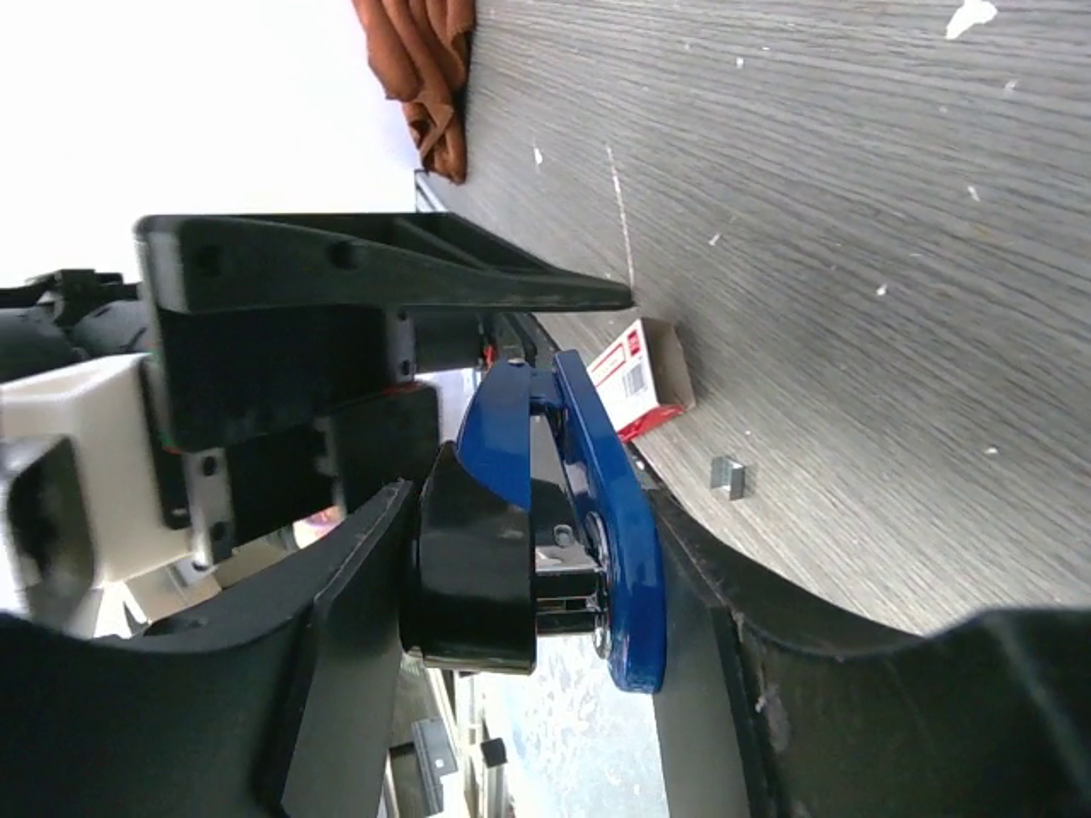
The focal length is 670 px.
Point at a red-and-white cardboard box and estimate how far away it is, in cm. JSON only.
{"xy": [641, 375], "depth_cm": 27.9}
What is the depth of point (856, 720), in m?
0.031
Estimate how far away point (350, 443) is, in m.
0.211
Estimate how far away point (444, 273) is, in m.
0.178
